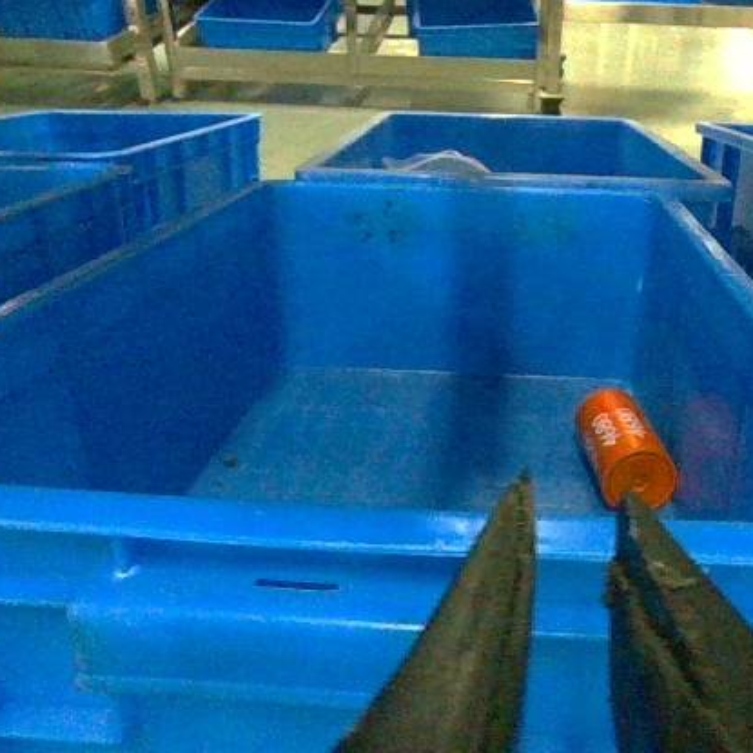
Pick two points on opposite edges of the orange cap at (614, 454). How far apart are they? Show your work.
Real size ≈ 4.6 cm
Edge pixels: (588, 465), (657, 436)
Size in the image = √((657 − 588)² + (465 − 436)²) = 75 px
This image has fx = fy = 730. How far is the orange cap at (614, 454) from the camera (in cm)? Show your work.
Distance from the camera = focal length × real size ÷ size in the image = 730 × 4.6 ÷ 75 = 44.8 cm
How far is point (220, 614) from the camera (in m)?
0.169
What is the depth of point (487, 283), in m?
0.580
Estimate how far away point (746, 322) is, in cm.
31.1
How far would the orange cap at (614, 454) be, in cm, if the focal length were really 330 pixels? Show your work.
Distance from the camera = focal length × real size ÷ size in the image = 330 × 4.6 ÷ 75 = 20.2 cm
